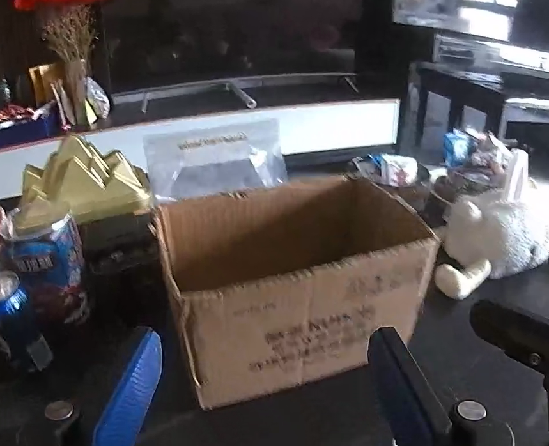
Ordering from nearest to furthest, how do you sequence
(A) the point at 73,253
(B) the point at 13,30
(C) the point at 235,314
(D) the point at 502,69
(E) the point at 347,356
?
(C) the point at 235,314
(E) the point at 347,356
(A) the point at 73,253
(B) the point at 13,30
(D) the point at 502,69

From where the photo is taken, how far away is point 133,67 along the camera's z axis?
149.6cm

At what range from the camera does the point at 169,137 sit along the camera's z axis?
0.54m

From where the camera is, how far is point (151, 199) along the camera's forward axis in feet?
1.78

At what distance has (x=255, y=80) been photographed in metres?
1.69

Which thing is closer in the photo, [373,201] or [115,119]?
[373,201]

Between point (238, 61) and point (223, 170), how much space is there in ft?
4.03

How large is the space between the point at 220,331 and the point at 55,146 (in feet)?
4.19

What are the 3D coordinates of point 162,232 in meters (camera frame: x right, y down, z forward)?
(-0.106, 0.009, 0.359)

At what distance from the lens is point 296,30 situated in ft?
5.33

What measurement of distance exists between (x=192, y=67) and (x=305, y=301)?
1.52 metres

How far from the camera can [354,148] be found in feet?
5.47

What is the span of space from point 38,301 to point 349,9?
5.800 feet

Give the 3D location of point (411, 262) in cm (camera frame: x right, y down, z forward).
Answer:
(11.9, 3.4, 32.6)

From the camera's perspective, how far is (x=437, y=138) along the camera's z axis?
7.039 feet

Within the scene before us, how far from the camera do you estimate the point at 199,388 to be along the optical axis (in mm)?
321

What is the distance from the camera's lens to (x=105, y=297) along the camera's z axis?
18.01 inches

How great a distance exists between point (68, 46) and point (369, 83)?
1.39 metres

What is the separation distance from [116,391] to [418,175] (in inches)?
25.70

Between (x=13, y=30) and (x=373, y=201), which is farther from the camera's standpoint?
(x=13, y=30)

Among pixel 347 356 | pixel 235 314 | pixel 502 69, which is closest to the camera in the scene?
pixel 235 314

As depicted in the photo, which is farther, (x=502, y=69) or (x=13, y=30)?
(x=502, y=69)

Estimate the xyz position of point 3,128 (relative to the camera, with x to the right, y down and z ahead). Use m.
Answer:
(-1.003, -0.359, 1.178)
